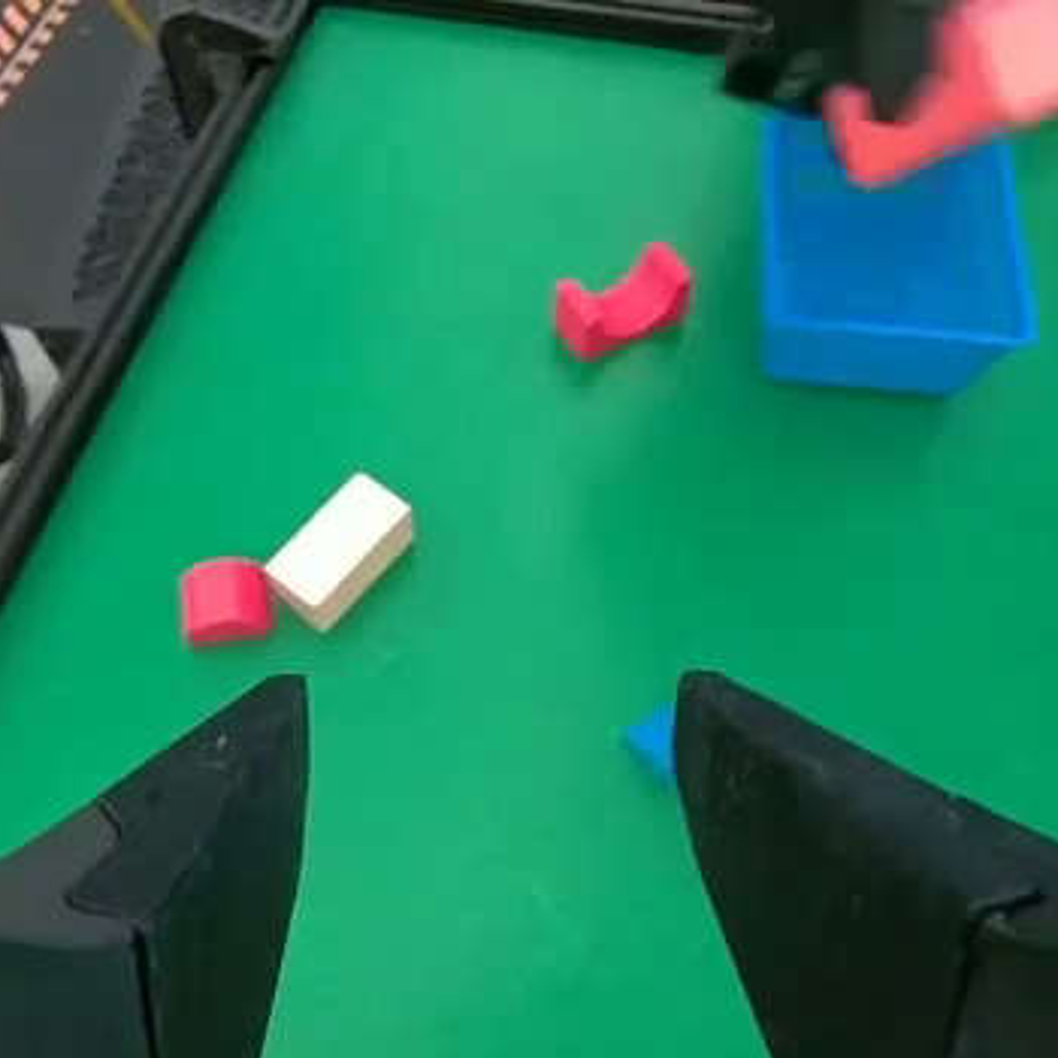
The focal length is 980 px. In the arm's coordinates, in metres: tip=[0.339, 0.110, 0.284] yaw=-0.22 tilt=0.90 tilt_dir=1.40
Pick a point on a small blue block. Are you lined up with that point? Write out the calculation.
Small blue block: pixel (648, 736)
Where the gripper would land if lowered straight down: (506, 1014)
Gap right in the picture ≈ 0.061 m
Gap up in the picture ≈ 0.099 m
Picture right, in the arm's axes = (cos(yaw), sin(yaw)) = (cos(-0.22), sin(-0.22)) = (0.976, -0.218)
Picture up, in the arm's axes = (-sin(yaw), cos(yaw)) = (0.218, 0.976)
Move = gap right × picture right + gap up × picture up = 0.061 × (0.976, -0.218) + 0.099 × (0.218, 0.976) = (0.081, 0.083) m
Target = tip + move = (0.339, 0.110) + (0.081, 0.083) = (0.420, 0.193) m
Distance to move = √(0.081² + 0.083²) = 0.116 m
Lined up (within 0.02 m)? 0.116 ≥ 0.02, so no
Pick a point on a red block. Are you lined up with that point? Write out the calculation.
Red block: pixel (225, 590)
Where the gripper would land if lowered straight down: (506, 1014)
Gap right in the picture ≈ -0.111 m
Gap up in the picture ≈ 0.162 m
Picture right, in the arm's axes = (cos(yaw), sin(yaw)) = (cos(-0.22), sin(-0.22)) = (0.976, -0.218)
Picture up, in the arm's axes = (-sin(yaw), cos(yaw)) = (0.218, 0.976)
Move = gap right × picture right + gap up × picture up = -0.111 × (0.976, -0.218) + 0.162 × (0.218, 0.976) = (-0.073, 0.182) m
Target = tip + move = (0.339, 0.110) + (-0.073, 0.182) = (0.266, 0.292) m
Distance to move = √((-0.073)² + 0.182²) = 0.196 m
Lined up (within 0.02 m)? 0.196 ≥ 0.02, so no
